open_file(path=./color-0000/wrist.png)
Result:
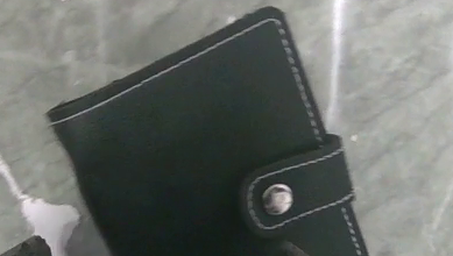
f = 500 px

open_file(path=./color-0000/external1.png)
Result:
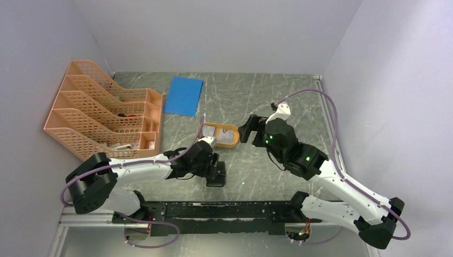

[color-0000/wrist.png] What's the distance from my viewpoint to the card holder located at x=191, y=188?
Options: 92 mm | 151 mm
151 mm
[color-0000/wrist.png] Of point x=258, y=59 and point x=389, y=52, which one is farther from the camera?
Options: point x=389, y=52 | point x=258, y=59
point x=389, y=52
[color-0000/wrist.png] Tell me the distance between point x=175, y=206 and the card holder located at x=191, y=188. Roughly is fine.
8 mm
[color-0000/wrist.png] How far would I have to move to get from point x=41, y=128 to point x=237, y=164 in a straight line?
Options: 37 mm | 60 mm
60 mm
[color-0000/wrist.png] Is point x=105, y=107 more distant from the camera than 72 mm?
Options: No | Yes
Yes
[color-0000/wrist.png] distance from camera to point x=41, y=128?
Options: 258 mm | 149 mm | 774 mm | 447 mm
149 mm
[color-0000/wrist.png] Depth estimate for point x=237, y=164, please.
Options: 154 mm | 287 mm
154 mm
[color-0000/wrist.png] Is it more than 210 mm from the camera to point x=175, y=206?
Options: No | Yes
No
